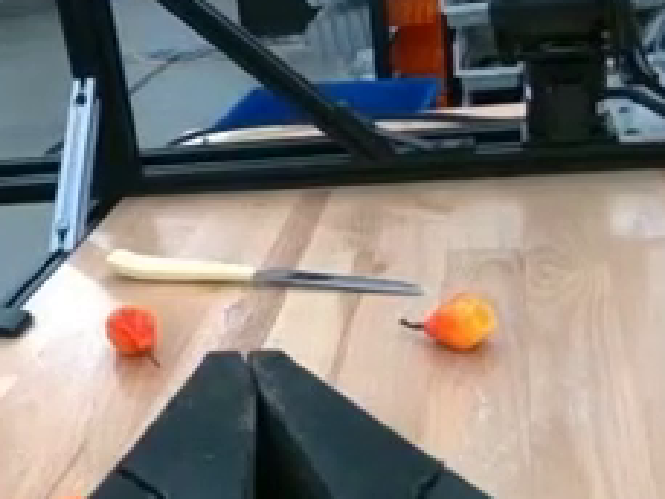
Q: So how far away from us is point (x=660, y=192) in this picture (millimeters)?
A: Its depth is about 683 millimeters.
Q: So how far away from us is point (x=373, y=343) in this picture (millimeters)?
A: Its depth is about 530 millimeters.
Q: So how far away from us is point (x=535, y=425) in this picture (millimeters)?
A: Its depth is about 449 millimeters.
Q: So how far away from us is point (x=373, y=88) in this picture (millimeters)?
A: Its depth is about 2557 millimeters.
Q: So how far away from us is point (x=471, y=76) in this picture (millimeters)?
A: Its depth is about 2408 millimeters.
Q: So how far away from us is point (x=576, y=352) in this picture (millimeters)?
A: Its depth is about 502 millimeters.
